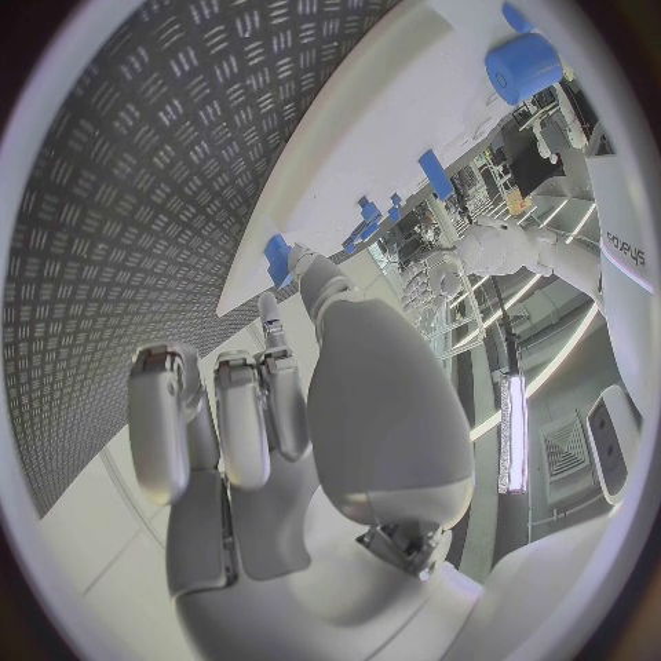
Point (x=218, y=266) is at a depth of 10.1 centimeters.
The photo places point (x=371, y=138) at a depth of 6.2 centimeters.
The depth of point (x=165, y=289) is 7.5 centimeters.
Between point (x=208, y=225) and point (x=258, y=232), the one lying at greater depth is point (x=258, y=232).
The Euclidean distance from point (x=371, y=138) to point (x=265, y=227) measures 6.9 centimeters.
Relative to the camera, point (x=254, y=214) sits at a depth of 8.5 centimeters.
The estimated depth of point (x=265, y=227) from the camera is 10.0 centimeters.
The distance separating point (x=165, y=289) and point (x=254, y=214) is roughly 5.6 centimeters.
